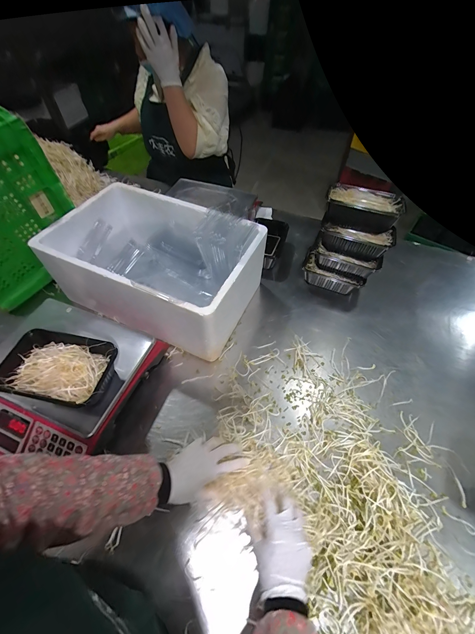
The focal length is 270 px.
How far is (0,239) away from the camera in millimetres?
654

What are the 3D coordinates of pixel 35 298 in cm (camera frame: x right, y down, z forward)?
(-57.7, -5.3, 76.2)

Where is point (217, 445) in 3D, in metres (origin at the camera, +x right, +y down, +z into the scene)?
(-0.037, 0.246, 0.509)

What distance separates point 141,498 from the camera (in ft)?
1.348

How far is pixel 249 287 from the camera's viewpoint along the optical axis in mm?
692

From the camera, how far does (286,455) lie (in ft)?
1.743

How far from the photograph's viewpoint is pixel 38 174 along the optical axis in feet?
2.093

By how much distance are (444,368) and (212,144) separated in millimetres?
986

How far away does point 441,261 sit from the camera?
900 mm

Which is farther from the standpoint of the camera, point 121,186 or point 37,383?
point 121,186

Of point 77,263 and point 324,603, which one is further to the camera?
point 77,263

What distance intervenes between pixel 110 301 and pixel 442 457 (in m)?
0.806

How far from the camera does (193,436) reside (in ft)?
1.827

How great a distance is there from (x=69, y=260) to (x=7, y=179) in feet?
0.834

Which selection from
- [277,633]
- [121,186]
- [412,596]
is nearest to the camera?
[277,633]

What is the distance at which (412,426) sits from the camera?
22.52 inches

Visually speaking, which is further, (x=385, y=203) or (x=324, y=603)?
(x=385, y=203)

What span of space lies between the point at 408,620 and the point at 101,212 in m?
1.014

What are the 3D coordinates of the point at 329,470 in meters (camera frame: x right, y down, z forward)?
(0.181, 0.302, 0.527)

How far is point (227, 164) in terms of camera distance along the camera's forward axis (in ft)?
4.154

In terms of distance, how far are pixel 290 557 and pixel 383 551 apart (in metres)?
0.169

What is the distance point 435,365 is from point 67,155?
1431mm

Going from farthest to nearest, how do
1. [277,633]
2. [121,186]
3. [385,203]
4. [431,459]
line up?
1. [121,186]
2. [385,203]
3. [431,459]
4. [277,633]
